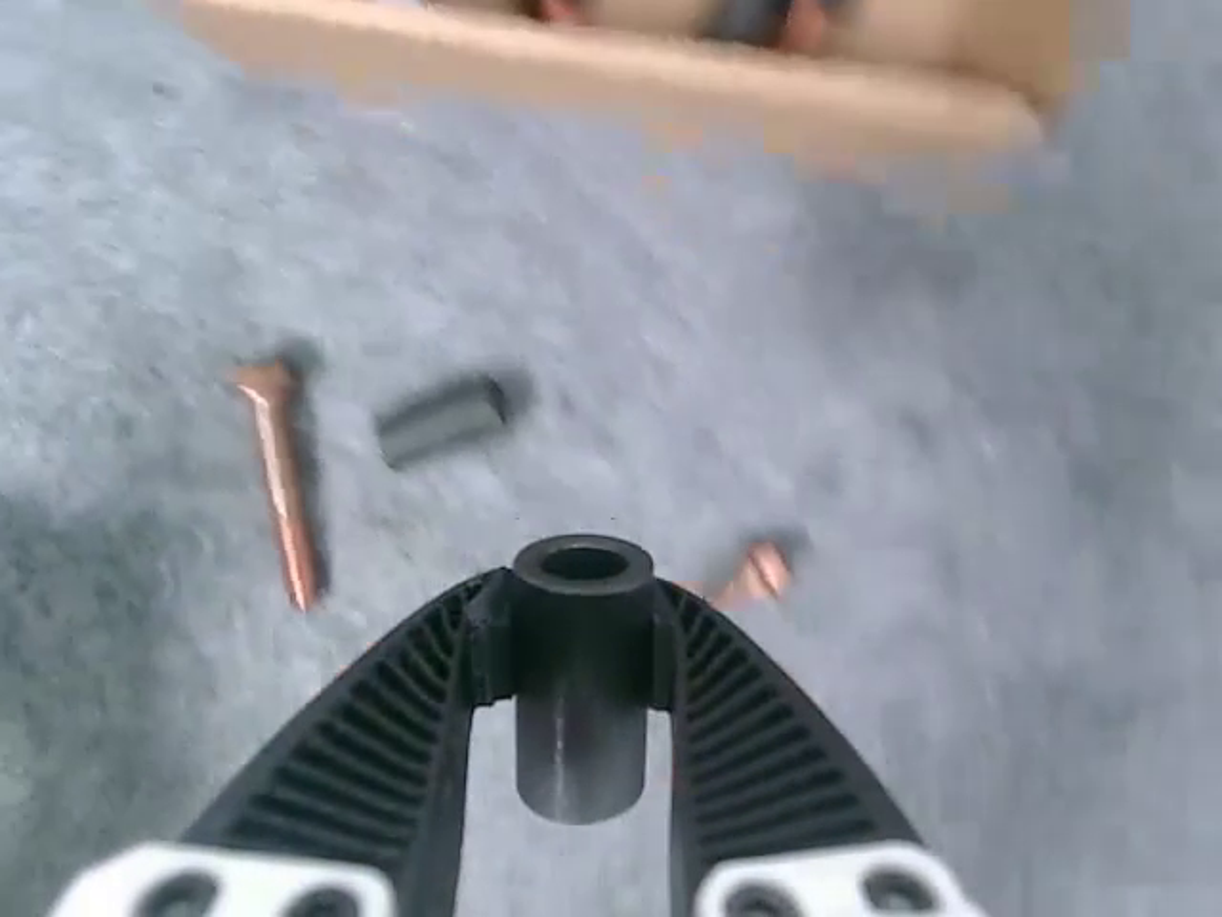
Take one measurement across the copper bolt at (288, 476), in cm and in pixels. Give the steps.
Physical size ≈ 6.8 cm
Endpoints: (260, 366), (317, 588)
Size in pixels = sqrt((317 - 260)^2 + (588 - 366)^2) = 229 px
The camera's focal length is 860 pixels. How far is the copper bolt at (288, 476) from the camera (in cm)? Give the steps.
Depth = focal length * physical size / size in pixels = 860 * 6.8 / 229 = 25.5 cm
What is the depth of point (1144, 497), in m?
0.253
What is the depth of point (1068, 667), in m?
0.260
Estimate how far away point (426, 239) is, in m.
0.246
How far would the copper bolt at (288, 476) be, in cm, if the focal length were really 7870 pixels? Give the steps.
Depth = focal length * physical size / size in pixels = 7870 * 6.8 / 229 = 233.7 cm
